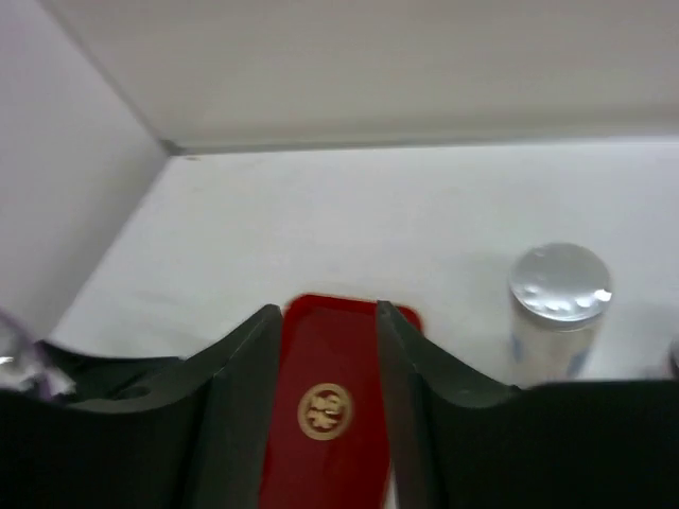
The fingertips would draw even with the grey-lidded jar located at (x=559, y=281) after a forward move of 3 in.
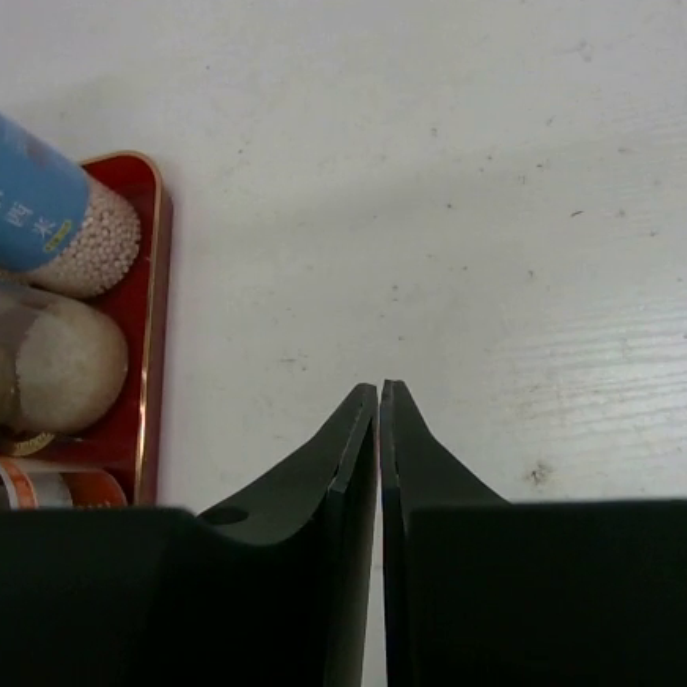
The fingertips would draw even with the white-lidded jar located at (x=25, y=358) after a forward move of 3 in.
